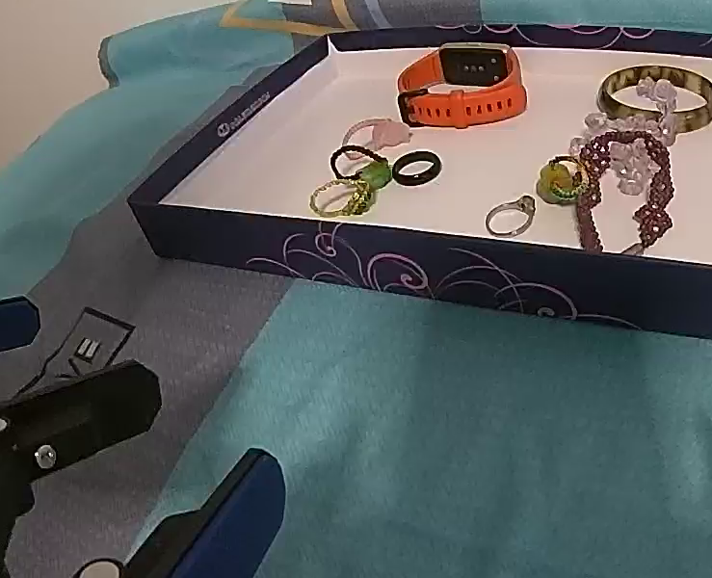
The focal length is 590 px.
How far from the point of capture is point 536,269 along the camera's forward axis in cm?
16.8

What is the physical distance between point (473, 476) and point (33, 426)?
111 millimetres

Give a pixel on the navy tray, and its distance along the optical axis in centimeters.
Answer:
[614, 302], 16.3 centimeters

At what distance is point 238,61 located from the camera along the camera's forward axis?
49.2 centimetres

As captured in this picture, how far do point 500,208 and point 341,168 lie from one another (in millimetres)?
91

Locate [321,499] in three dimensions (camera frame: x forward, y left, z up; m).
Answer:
(0.160, 0.012, -0.059)

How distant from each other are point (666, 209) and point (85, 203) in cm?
33.0

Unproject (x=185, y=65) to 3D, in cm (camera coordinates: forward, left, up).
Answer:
(52.3, 17.3, 20.6)

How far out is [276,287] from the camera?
0.23m

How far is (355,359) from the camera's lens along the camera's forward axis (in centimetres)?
19.4

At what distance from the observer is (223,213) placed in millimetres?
226

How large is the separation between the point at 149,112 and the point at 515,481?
1.356ft

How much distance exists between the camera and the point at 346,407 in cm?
18.1

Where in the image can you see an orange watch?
[464,88]

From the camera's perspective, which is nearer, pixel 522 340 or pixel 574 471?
pixel 574 471

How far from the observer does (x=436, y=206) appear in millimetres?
239

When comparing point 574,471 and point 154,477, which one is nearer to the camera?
point 574,471

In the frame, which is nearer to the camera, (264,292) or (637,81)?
(264,292)

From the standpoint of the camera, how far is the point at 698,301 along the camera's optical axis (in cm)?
14.6
